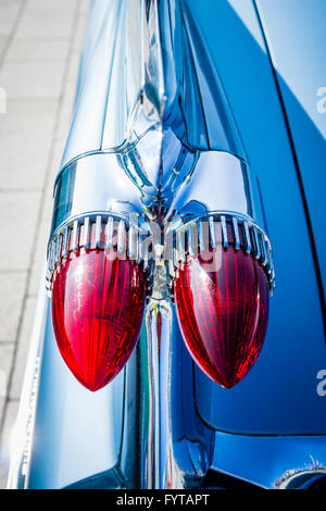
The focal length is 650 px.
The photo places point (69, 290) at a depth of 52.8 centimeters.
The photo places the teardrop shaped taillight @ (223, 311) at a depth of 52.0 centimeters.
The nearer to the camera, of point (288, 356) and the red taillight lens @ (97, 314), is the red taillight lens @ (97, 314).
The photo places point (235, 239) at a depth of 52.9 centimeters.
